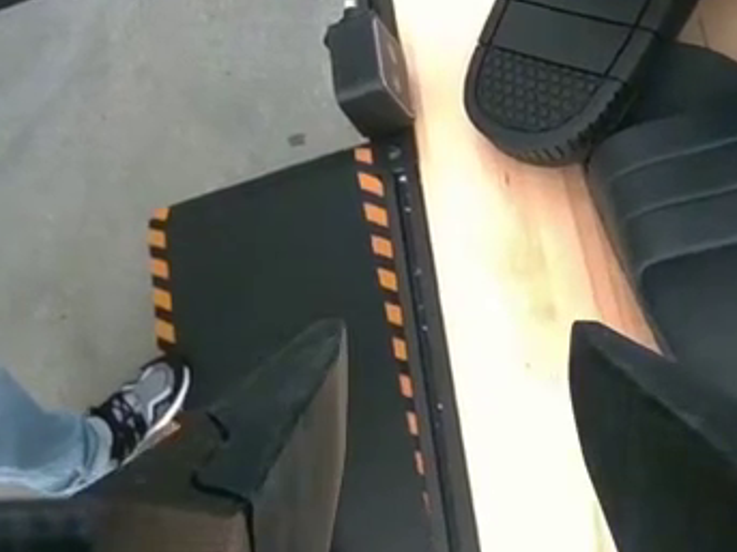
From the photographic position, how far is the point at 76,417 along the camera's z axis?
116.1 cm

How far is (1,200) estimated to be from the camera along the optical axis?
154.7 centimetres

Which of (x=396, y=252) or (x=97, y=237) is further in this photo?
(x=97, y=237)

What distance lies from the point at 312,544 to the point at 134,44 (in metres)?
1.64

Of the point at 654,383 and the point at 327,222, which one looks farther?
the point at 327,222

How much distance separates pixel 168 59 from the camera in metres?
1.50

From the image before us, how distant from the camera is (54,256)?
1.46 metres

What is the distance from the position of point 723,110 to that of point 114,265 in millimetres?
1303

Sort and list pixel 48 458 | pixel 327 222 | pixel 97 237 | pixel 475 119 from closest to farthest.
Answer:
pixel 475 119 < pixel 48 458 < pixel 327 222 < pixel 97 237

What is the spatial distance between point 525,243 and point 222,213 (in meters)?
1.05

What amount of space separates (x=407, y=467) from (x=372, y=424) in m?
0.09

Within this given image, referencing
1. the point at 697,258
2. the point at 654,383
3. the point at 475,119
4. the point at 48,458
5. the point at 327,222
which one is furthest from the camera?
the point at 327,222

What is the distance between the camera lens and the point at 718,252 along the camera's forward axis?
248 mm

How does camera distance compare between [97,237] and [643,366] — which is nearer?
[643,366]

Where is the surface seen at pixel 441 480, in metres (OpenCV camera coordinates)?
(0.034, 0.092, 0.325)

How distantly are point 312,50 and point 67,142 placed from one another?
1.891 ft

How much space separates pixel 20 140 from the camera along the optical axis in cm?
157.6

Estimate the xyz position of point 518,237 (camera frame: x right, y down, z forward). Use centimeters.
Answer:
(7.3, -1.9, 33.7)

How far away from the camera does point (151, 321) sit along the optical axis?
1346 millimetres

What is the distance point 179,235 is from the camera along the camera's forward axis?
134.1 cm

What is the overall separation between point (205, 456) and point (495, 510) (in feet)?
0.88

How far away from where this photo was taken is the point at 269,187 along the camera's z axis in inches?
51.32

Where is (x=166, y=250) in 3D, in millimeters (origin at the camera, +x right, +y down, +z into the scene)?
(-376, -51, 1343)
